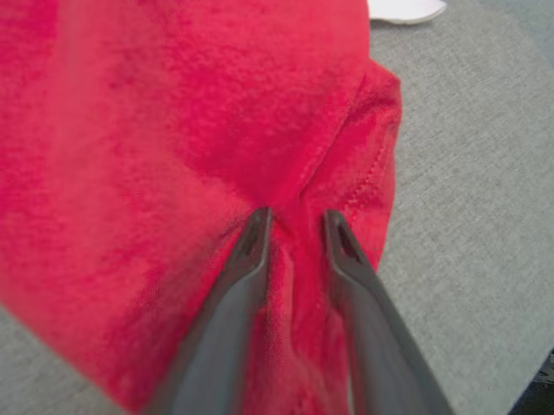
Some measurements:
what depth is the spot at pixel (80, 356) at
2.9 in.
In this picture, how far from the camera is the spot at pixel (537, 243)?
4.9 in.
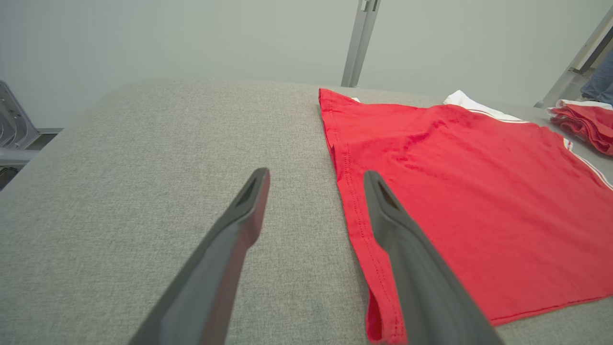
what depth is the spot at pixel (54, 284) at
5.8 in.
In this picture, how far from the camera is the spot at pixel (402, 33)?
27.2 in.
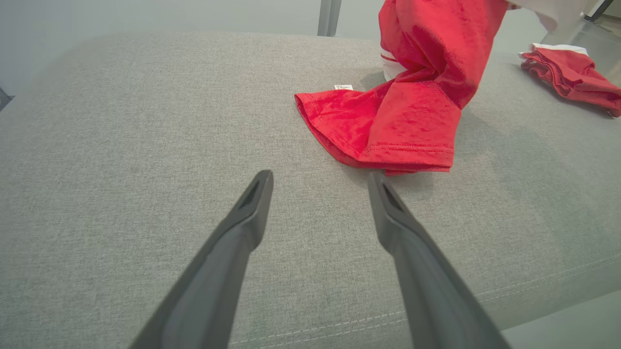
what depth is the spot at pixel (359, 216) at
8.5 in.
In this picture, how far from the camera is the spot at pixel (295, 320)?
6.9 in.
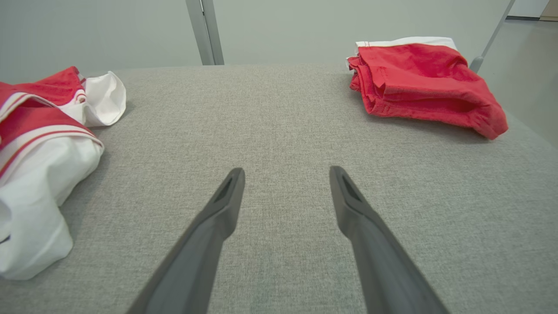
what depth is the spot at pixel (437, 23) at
25.6 in.
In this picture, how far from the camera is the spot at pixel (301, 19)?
24.4 in.
